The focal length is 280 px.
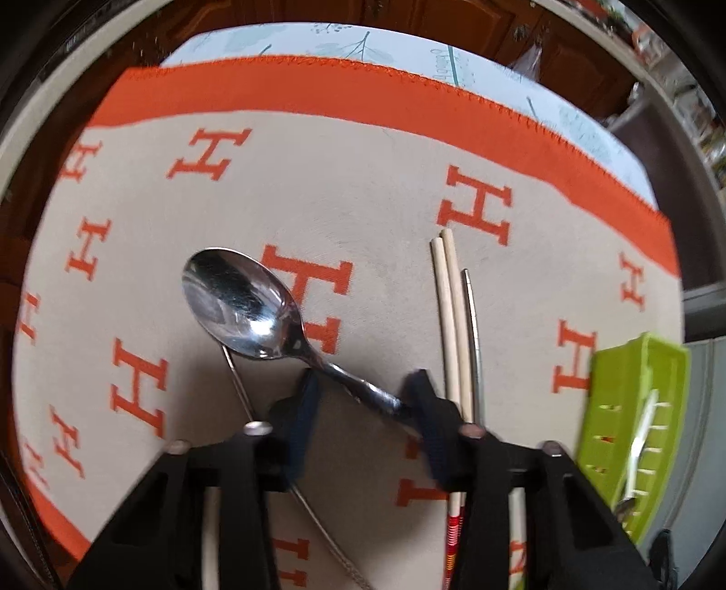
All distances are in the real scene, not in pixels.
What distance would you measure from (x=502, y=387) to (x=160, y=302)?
191 millimetres

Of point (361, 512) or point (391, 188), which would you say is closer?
point (361, 512)

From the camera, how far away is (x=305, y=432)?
3.52 inches

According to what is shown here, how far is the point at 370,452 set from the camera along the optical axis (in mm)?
122

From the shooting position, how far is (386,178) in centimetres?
14.6

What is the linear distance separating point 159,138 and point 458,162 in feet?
0.722

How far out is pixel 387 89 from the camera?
161mm

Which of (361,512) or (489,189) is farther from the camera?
(489,189)

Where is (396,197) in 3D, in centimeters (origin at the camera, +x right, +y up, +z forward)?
(1.9, 6.1, 14.5)

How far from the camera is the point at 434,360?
0.132 meters

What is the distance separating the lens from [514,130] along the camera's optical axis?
0.166m

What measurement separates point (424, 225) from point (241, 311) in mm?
102

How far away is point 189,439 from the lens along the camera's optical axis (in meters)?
0.115

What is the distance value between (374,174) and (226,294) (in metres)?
0.102

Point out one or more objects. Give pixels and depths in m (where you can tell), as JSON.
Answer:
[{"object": "chopsticks", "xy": [448, 317], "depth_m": 0.134}, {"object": "green tray", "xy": [635, 408]}, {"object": "steel spoon", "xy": [245, 304], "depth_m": 0.114}]

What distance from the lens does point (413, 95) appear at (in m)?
0.162

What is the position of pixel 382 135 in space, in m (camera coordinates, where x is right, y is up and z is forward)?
(0.013, 0.108, 0.152)

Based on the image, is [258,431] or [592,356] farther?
[592,356]
